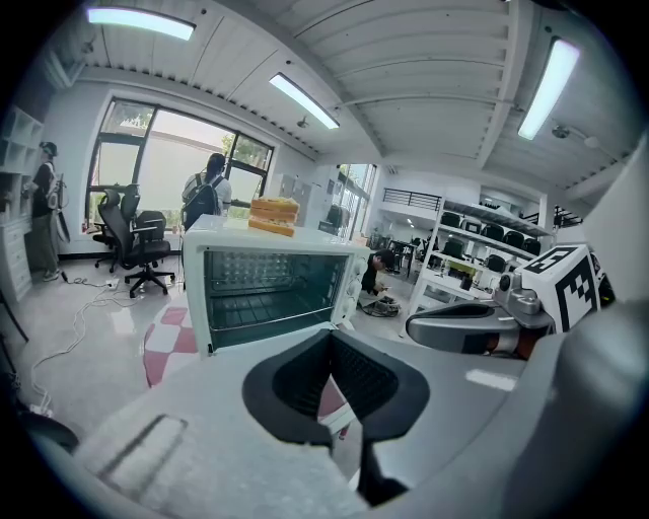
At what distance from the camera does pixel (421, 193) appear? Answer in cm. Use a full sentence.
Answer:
In this image, the depth of pixel (421, 193) is roughly 358.9cm.
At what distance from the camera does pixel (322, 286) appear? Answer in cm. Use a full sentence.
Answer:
In this image, the depth of pixel (322, 286) is roughly 46.8cm.
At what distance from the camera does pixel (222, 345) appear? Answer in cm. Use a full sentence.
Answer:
In this image, the depth of pixel (222, 345) is roughly 24.5cm.
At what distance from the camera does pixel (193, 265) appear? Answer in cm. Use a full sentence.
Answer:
In this image, the depth of pixel (193, 265) is roughly 17.6cm.
